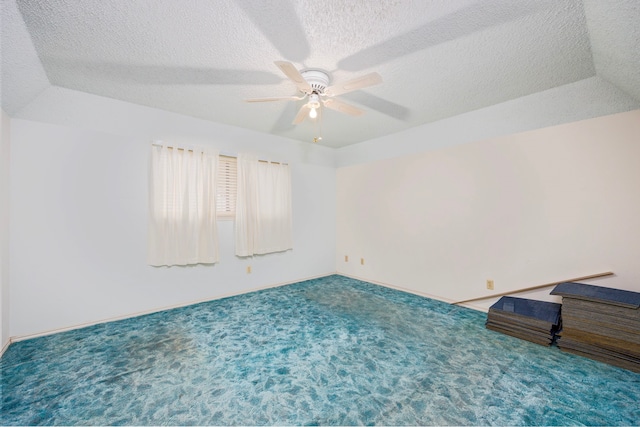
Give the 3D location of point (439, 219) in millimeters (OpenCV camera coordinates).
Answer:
(1697, 85, 3594)

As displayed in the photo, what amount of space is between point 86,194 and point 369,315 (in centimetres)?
346

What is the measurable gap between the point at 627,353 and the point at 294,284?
3761 mm

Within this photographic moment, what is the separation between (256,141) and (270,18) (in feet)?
8.09

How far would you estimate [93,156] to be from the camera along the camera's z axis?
9.14 ft

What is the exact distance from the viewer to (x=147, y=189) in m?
3.11

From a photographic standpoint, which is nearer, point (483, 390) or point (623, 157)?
point (483, 390)

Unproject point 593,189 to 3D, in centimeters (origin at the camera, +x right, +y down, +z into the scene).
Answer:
(269, -24, 249)

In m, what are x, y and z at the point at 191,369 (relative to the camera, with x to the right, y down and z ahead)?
(-1.02, 1.23, 2.00)

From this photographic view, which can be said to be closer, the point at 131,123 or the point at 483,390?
the point at 483,390

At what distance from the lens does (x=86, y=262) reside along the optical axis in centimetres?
275

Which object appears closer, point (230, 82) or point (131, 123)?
point (230, 82)

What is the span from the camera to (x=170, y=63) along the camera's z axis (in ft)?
7.22

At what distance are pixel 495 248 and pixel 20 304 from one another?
5.09 m

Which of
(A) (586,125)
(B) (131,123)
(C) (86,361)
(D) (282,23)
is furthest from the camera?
(B) (131,123)

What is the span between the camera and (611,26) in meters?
1.61

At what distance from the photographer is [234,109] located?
3.20m

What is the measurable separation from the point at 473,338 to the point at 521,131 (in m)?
2.36

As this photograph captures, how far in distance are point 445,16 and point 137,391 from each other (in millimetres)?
3290

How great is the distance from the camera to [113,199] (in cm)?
290

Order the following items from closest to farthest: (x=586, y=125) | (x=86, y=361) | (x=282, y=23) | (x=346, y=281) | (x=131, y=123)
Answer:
(x=282, y=23) < (x=86, y=361) < (x=586, y=125) < (x=131, y=123) < (x=346, y=281)

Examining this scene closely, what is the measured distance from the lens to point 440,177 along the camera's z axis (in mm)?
3580

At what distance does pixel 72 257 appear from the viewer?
268 centimetres
